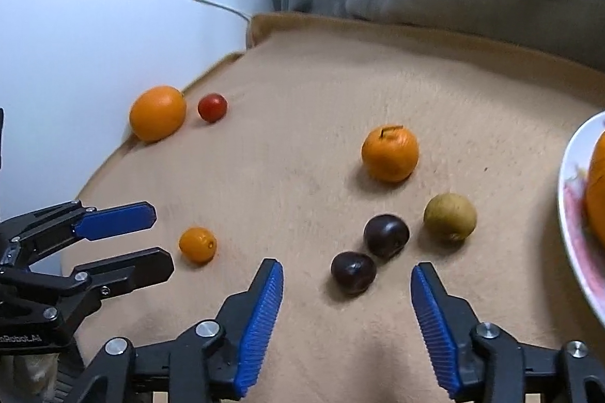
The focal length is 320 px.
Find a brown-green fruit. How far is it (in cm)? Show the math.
Pixel: (450, 217)
Endpoints: (428, 202), (470, 234)
Apparent size = √((470 − 428)² + (234 − 202)²) = 53 px
Real size ≈ 2.8 cm
Distance from the camera = focal length × real size / apparent size = 320 × 2.8 / 53 = 16.9 cm
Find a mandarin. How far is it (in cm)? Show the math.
Pixel: (389, 154)
Endpoints: (378, 183), (401, 125)
Apparent size = √((401 − 378)² + (183 − 125)²) = 62 px
Real size ≈ 3.9 cm
Distance from the camera = focal length × real size / apparent size = 320 × 3.9 / 62 = 20.1 cm
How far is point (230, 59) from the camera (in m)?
0.41
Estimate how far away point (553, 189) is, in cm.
16.7
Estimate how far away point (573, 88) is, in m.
0.20
